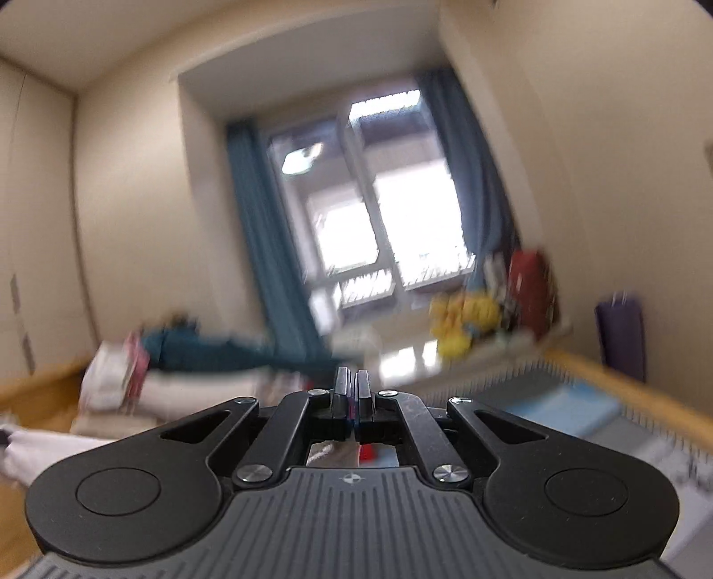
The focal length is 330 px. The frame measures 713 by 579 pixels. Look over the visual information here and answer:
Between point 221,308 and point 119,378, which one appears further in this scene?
point 221,308

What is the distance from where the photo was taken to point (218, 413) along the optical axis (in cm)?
8.1

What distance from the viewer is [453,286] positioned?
219.1 centimetres

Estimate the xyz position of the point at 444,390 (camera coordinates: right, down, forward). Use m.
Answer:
(0.391, 0.383, 1.338)

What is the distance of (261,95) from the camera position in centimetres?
189.5

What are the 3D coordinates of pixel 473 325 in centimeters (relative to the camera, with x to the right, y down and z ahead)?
(54.2, 11.7, 142.0)

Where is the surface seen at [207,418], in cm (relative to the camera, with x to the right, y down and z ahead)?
(-3.8, 3.1, 7.9)

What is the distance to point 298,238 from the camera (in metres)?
2.291

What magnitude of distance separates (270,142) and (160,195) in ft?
3.614

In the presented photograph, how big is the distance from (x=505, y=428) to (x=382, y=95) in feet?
8.297

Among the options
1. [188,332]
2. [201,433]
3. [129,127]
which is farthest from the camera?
[129,127]

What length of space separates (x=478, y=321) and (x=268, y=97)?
1.940 meters

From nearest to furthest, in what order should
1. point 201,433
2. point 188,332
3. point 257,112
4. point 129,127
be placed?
1. point 201,433
2. point 188,332
3. point 129,127
4. point 257,112

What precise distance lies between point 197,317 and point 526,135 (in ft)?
5.693

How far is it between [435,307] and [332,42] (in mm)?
1630

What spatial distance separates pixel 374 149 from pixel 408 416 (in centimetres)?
239.8

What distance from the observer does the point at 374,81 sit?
208.5cm

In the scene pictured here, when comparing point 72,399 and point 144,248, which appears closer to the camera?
point 72,399

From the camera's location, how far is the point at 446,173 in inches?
86.10

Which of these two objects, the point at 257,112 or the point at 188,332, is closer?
the point at 188,332

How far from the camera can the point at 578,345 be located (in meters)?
1.272

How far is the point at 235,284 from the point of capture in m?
1.682

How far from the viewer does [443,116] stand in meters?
1.926
